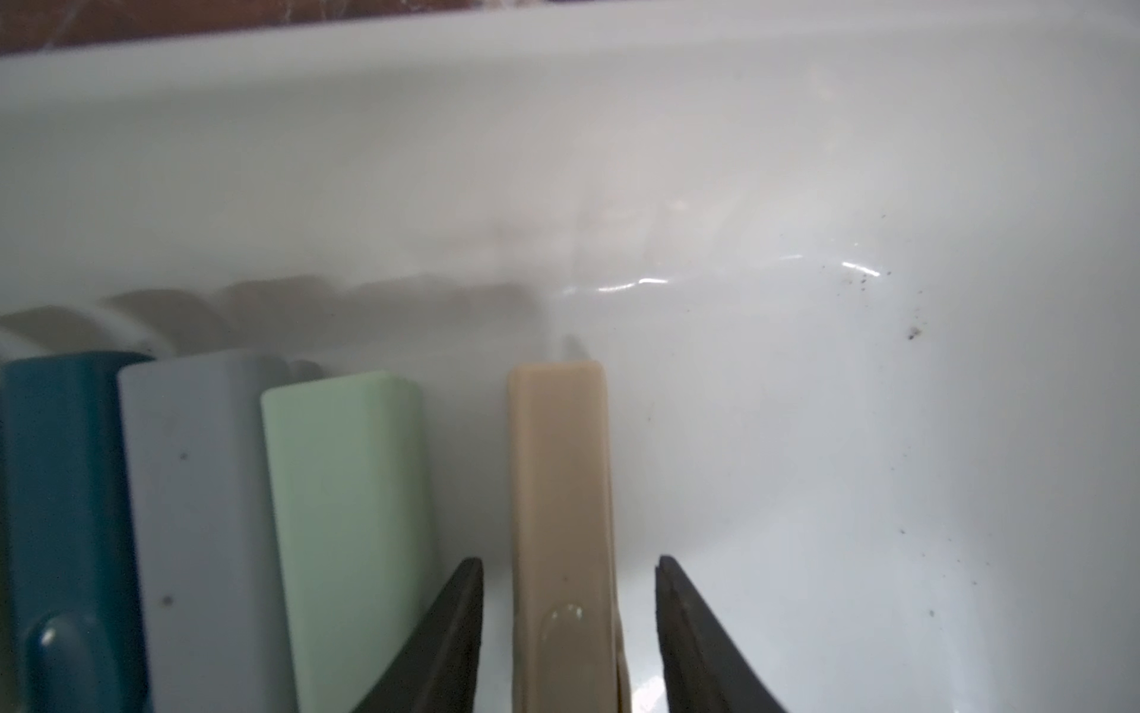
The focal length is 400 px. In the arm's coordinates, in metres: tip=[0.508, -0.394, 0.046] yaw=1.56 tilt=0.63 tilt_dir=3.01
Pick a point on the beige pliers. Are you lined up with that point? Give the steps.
Beige pliers: pixel (563, 480)
Where the gripper would land if lowered vertically: (568, 579)
Gap right in the picture ≈ -0.002 m
Gap up in the picture ≈ 0.024 m
Picture right, in the arm's axes = (cos(yaw), sin(yaw)) = (cos(1.56), sin(1.56)) = (0.011, 1.000)
Picture up, in the arm's axes = (-sin(yaw), cos(yaw)) = (-1.000, 0.011)
Move = gap right × picture right + gap up × picture up = -0.002 × (0.011, 1.000) + 0.024 × (-1.000, 0.011) = (-0.024, -0.002) m
Goal = tip + move = (0.508, -0.394) + (-0.024, -0.002) = (0.484, -0.396) m
Distance to move = √((-0.024)² + (-0.002)²) = 0.024 m
Lined up (within 0.02 m)? 0.024 ≥ 0.02, so no
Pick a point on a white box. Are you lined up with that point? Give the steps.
White box: pixel (741, 185)
Where the gripper would land if lowered vertically: (568, 579)
Gap right in the picture ≈ 0.051 m
Gap up in the picture ≈ 0.098 m
Picture right, in the arm's axes = (cos(yaw), sin(yaw)) = (cos(1.56), sin(1.56)) = (0.011, 1.000)
Picture up, in the arm's axes = (-sin(yaw), cos(yaw)) = (-1.000, 0.011)
Move = gap right × picture right + gap up × picture up = 0.051 × (0.011, 1.000) + 0.098 × (-1.000, 0.011) = (-0.097, 0.052) m
Goal = tip + move = (0.508, -0.394) + (-0.097, 0.052) = (0.411, -0.342) m
Distance to move = √((-0.097)² + 0.052²) = 0.110 m
Lined up (within 0.02 m)? 0.110 ≥ 0.02, so no
